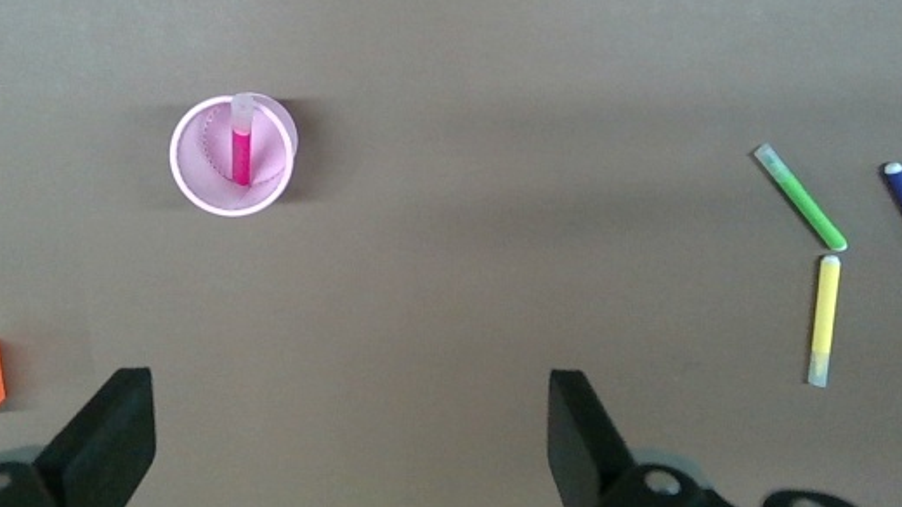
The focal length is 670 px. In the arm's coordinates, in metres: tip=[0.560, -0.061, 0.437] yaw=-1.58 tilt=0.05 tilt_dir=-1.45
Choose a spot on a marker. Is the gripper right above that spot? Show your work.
Marker: at (243, 155)
Spot straight below the gripper: (356, 187)
Gap right in the picture ≈ -0.089 m
Gap up in the picture ≈ 0.036 m
Picture right, in the arm's axes = (cos(yaw), sin(yaw)) = (cos(-1.58), sin(-1.58)) = (-0.009, -1.000)
Picture up, in the arm's axes = (-sin(yaw), cos(yaw)) = (1.000, -0.009)
Move = gap right × picture right + gap up × picture up = -0.089 × (-0.009, -1.000) + 0.036 × (1.000, -0.009) = (0.037, 0.089) m
New position = tip + move = (0.560, -0.061) + (0.037, 0.089) = (0.597, 0.028) m
Distance to move = √(0.037² + 0.089²) = 0.096 m
Lined up (within 0.02 m)? 0.096 ≥ 0.02, so no
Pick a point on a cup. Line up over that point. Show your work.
Cup: at (202, 171)
Spot straight below the gripper: (356, 187)
Gap right in the picture ≈ -0.125 m
Gap up in the picture ≈ 0.023 m
Picture right, in the arm's axes = (cos(yaw), sin(yaw)) = (cos(-1.58), sin(-1.58)) = (-0.009, -1.000)
Picture up, in the arm's axes = (-sin(yaw), cos(yaw)) = (1.000, -0.009)
Move = gap right × picture right + gap up × picture up = -0.125 × (-0.009, -1.000) + 0.023 × (1.000, -0.009) = (0.024, 0.125) m
New position = tip + move = (0.560, -0.061) + (0.024, 0.125) = (0.584, 0.064) m
Distance to move = √(0.024² + 0.125²) = 0.127 m
Lined up before moving (within 0.02 m)? 0.127 ≥ 0.02, so no
